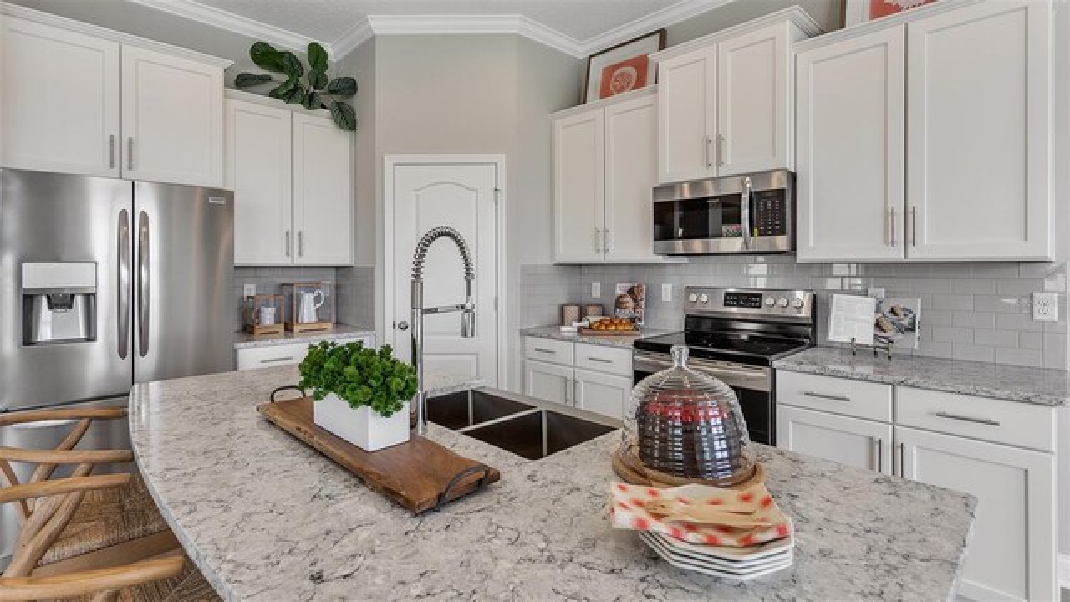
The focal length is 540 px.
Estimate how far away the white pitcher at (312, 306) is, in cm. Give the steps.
Edge pixels: (311, 290), (311, 323)
Actual size ≈ 22.9 cm
Apparent size = 323 - 290 = 33 px
Depth = focal length · actual size / apparent size = 540 · 22.9 / 33 = 374.7 cm
